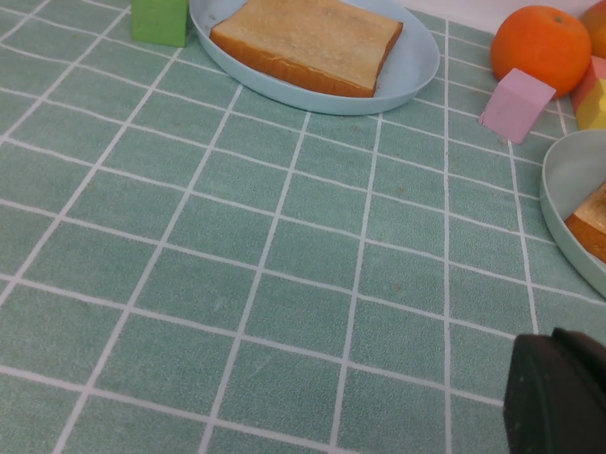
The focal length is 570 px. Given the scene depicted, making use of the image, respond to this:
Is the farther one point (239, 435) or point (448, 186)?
point (448, 186)

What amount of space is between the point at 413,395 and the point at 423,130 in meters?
0.21

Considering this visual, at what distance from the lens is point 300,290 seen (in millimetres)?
278

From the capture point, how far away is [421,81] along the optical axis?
420mm

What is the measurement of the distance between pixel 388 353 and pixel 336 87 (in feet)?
0.63

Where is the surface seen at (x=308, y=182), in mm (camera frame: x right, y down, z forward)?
(3, -26, 337)

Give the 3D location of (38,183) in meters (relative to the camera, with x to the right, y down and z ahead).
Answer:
(-0.131, -0.021, 0.290)

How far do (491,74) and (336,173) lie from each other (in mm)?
209

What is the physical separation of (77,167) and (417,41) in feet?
0.91

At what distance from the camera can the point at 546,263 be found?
12.96 inches

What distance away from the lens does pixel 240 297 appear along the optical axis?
0.27 m

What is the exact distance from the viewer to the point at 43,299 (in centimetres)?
24.4

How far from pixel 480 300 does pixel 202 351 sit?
0.488 feet

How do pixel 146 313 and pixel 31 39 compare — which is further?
pixel 31 39

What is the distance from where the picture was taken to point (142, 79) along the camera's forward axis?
0.37m

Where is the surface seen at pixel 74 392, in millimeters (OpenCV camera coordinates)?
(-85, 62, 218)

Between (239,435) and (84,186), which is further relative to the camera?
(84,186)

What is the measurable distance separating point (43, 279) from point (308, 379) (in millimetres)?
122

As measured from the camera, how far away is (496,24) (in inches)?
20.83

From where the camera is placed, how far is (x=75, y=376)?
0.22m

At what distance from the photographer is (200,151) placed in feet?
1.10

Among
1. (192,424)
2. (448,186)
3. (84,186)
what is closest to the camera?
(192,424)

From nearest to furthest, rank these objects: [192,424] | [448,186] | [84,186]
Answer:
[192,424]
[84,186]
[448,186]
